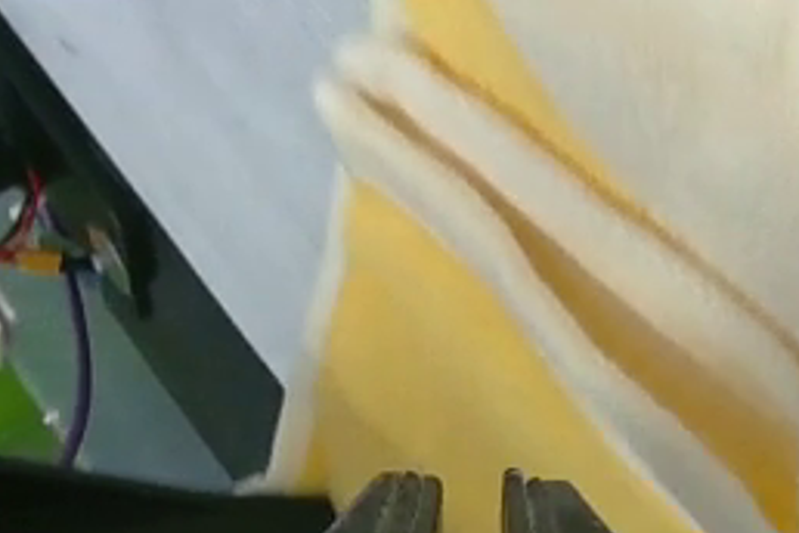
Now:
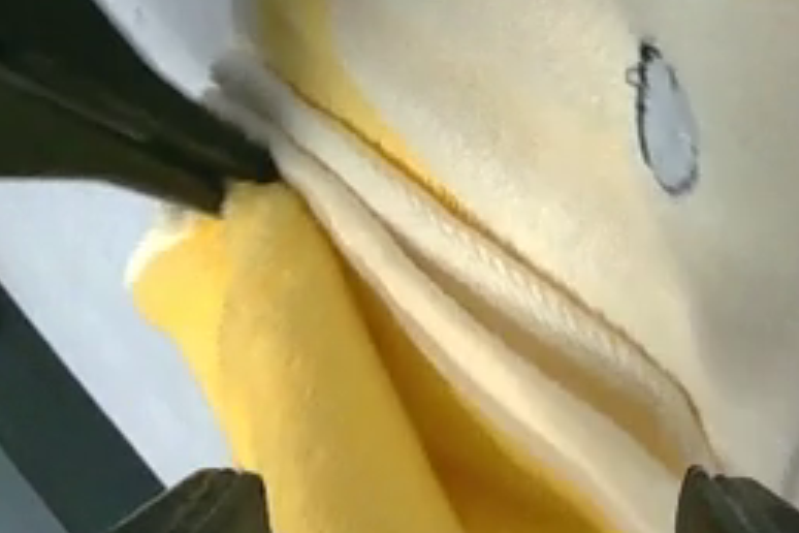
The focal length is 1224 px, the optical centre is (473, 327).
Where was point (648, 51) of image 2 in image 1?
out of view
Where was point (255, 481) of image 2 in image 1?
moved
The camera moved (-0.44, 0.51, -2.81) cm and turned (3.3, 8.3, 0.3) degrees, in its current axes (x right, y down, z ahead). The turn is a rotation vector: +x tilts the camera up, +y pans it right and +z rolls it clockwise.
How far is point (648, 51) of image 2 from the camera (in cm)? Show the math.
In image 1: out of view, so can't triangulate
Estimated depth ≈ 15.9 cm
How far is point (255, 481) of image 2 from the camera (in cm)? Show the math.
In image 1: it moved, so can't triangulate
Estimated depth ≈ 14.7 cm
